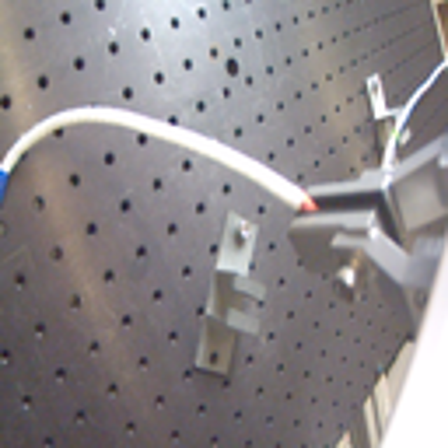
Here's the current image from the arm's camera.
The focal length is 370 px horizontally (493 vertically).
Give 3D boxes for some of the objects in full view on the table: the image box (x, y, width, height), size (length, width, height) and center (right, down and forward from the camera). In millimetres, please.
1. metal bracket: [196, 214, 70, 160]; [89, 31, 29]; [8, 40, 261] mm

